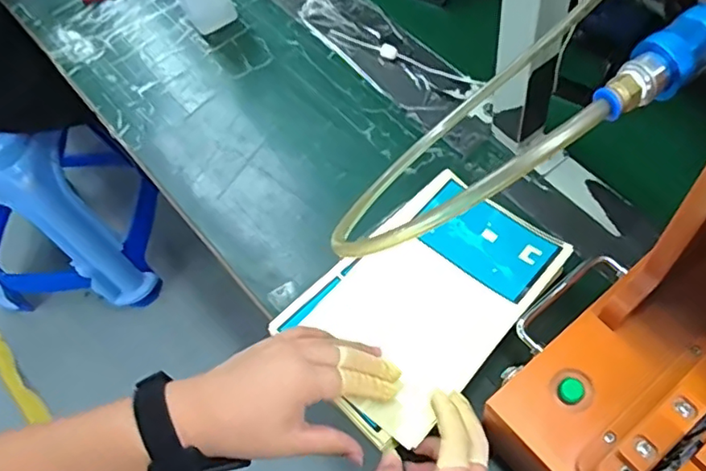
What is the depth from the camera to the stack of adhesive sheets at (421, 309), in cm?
51.0
